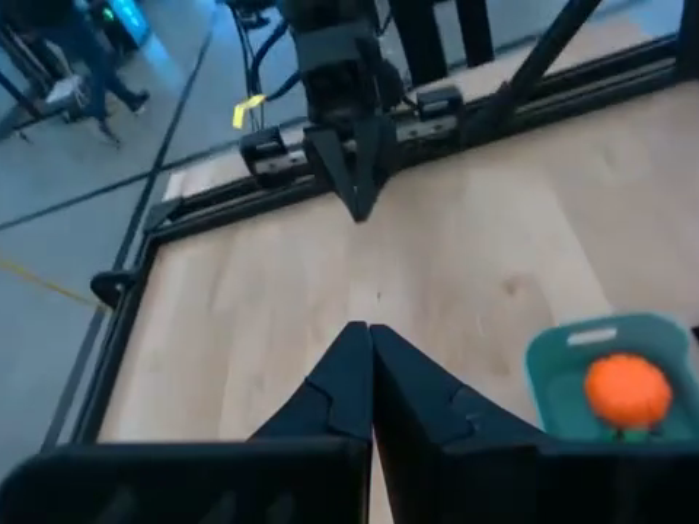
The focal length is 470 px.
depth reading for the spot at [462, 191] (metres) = 0.556
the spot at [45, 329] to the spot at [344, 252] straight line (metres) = 2.282
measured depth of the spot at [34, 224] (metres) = 3.054
